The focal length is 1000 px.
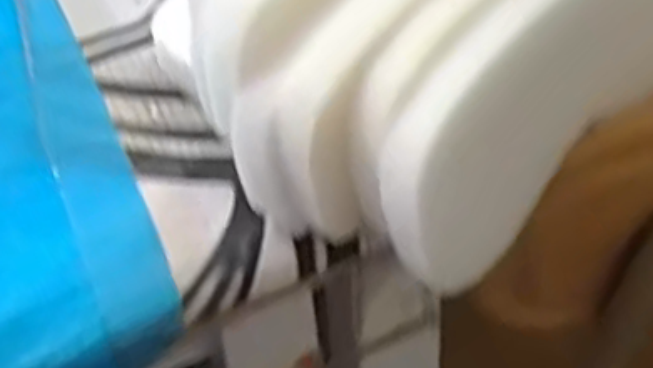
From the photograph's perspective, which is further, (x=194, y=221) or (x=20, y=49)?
(x=20, y=49)

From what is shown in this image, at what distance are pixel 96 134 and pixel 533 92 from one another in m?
0.189

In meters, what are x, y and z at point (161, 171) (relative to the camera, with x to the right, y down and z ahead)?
(-0.064, -0.005, 0.396)

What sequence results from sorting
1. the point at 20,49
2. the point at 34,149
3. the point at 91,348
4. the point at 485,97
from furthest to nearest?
1. the point at 20,49
2. the point at 34,149
3. the point at 91,348
4. the point at 485,97

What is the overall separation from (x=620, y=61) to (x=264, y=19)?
0.121 m

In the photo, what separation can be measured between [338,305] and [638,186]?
12.9cm

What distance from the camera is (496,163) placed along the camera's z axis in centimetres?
31.5

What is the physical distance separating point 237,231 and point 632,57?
15.2 centimetres

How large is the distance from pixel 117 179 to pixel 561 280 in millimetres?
182

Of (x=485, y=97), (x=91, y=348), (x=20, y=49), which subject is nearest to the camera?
(x=485, y=97)

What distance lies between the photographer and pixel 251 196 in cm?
36.1

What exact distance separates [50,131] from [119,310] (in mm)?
104

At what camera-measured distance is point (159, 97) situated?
42.6 centimetres

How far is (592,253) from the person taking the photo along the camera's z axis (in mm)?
396

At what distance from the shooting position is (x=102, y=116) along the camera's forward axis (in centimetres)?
42.3

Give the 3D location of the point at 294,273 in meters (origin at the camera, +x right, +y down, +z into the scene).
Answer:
(-0.011, 0.031, 0.360)

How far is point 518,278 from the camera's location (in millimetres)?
400

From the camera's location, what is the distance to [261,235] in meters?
0.363

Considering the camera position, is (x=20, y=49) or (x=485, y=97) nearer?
(x=485, y=97)

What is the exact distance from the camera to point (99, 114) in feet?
1.393

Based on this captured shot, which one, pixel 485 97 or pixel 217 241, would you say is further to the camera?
pixel 217 241

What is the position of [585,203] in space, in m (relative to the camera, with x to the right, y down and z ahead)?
(0.094, 0.007, 0.362)

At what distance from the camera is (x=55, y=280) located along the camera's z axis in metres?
0.356
